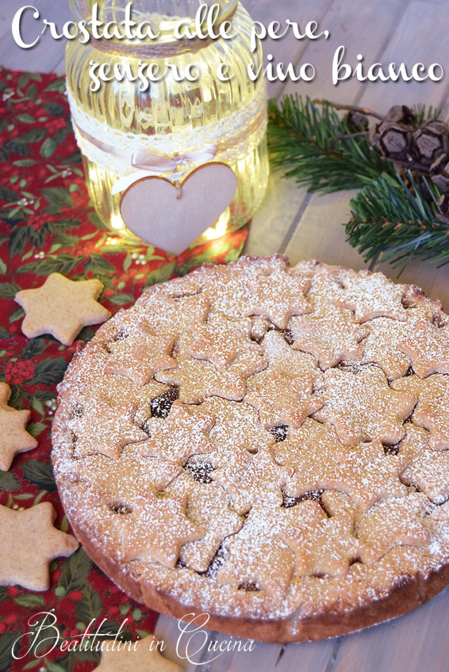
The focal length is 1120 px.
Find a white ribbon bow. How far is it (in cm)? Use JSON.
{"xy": [163, 166], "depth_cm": 64.6}
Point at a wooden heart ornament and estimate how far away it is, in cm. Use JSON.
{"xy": [178, 205], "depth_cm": 66.6}
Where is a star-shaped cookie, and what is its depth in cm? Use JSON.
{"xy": [212, 378], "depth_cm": 60.0}
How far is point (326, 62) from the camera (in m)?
0.824
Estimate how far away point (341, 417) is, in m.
0.577
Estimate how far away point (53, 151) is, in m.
0.777
